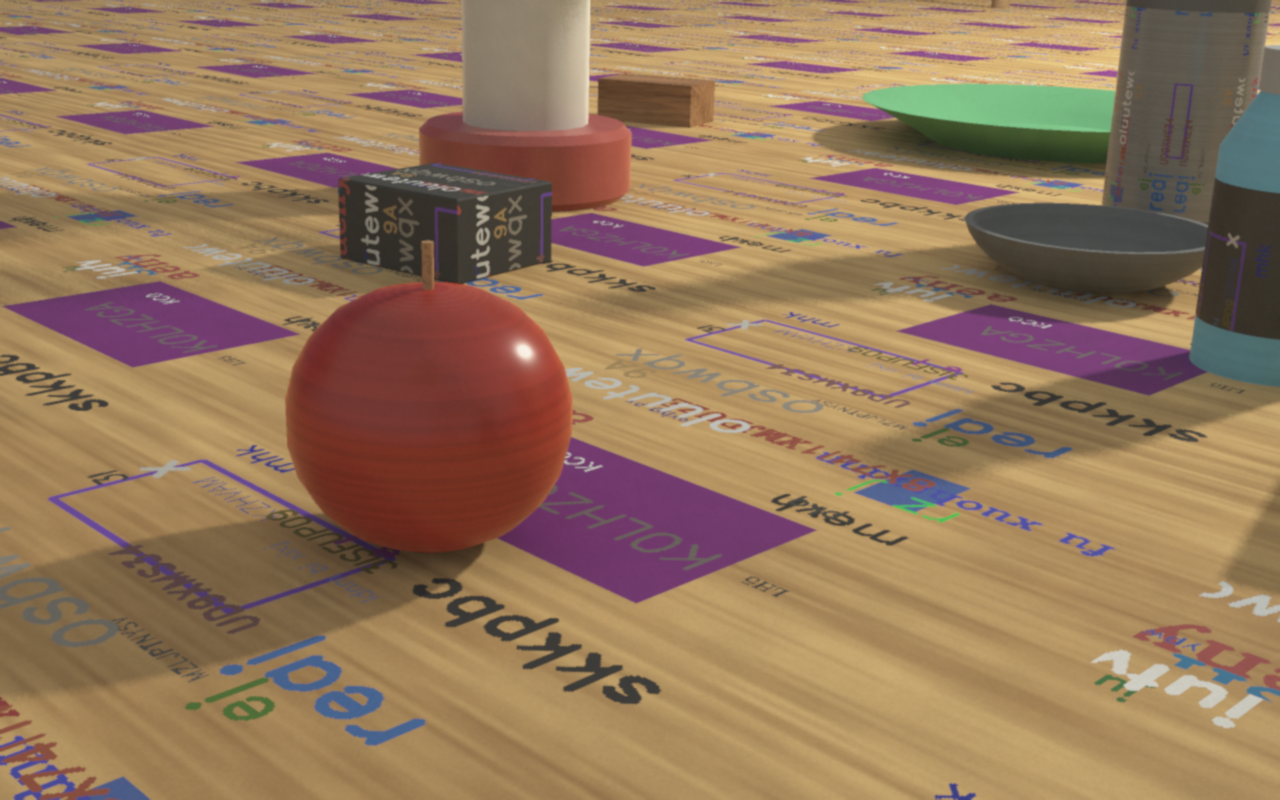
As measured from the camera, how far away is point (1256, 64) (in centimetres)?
63.4

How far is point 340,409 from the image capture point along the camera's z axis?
30.8 cm

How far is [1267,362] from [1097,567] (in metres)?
0.170

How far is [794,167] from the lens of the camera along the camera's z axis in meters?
0.849

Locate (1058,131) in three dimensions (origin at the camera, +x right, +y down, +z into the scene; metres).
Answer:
(0.232, -0.149, 0.845)

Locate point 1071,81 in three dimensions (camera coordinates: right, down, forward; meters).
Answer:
(0.377, -0.278, 1.330)

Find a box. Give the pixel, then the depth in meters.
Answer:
(448, 214), 0.563 meters

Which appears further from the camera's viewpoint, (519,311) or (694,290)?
(694,290)

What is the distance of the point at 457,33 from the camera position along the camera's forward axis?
1.635 meters

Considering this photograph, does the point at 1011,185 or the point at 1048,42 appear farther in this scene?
the point at 1048,42

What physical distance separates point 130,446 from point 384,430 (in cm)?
12.1

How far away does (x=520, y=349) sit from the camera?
0.318 meters

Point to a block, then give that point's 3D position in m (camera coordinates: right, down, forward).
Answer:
[656, 100], at (0.011, -0.195, 0.993)

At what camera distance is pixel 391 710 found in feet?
0.886

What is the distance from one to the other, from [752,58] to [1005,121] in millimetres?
473

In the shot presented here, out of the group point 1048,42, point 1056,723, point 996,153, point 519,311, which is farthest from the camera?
point 1048,42

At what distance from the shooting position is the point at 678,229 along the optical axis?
67.8cm

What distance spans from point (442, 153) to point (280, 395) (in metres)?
0.293

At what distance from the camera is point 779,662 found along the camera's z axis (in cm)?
29.1
